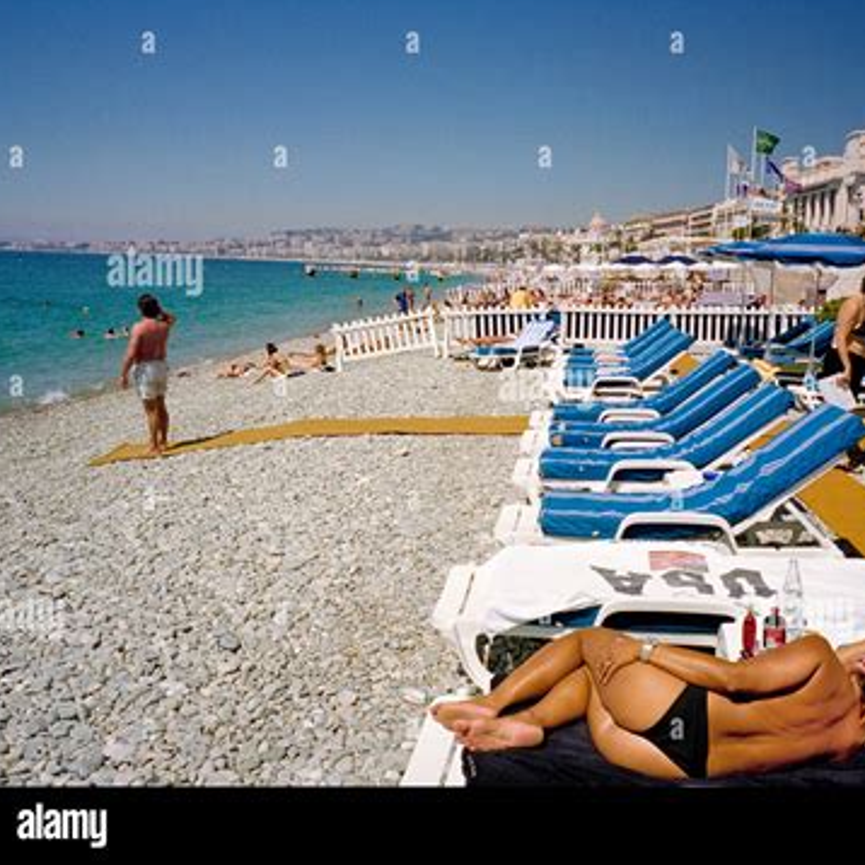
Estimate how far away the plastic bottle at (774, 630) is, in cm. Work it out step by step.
Edge pixels: (774, 606), (774, 648)
True size ≈ 16.2 cm
Apparent size = 648 − 606 = 42 px
Focal length ≈ 760 px
Distance from the camera = focal length × true size ÷ apparent size = 760 × 16.2 ÷ 42 = 293.1 cm
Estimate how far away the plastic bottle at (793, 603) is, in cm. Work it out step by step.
Edge pixels: (790, 559), (793, 638)
True size ≈ 32.6 cm
Apparent size = √((793 − 790)² + (638 − 559)²) = 79 px
Distance from the camera = focal length × true size ÷ apparent size = 760 × 32.6 ÷ 79 = 313.6 cm
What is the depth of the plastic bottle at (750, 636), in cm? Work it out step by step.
Edge pixels: (749, 606), (749, 658)
True size ≈ 20.1 cm
Apparent size = 658 − 606 = 52 px
Distance from the camera = focal length × true size ÷ apparent size = 760 × 20.1 ÷ 52 = 293.8 cm
